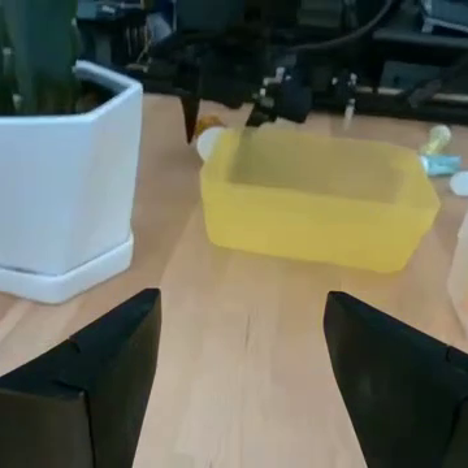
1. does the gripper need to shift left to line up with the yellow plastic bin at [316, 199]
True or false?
false
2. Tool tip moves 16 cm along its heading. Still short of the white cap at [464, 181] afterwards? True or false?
true
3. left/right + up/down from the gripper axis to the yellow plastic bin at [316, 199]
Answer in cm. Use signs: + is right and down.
(+7.3, +2.6)
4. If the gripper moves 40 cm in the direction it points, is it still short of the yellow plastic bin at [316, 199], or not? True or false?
false
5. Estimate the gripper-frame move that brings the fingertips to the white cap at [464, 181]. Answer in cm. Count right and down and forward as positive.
(+27.1, +4.2, +35.6)
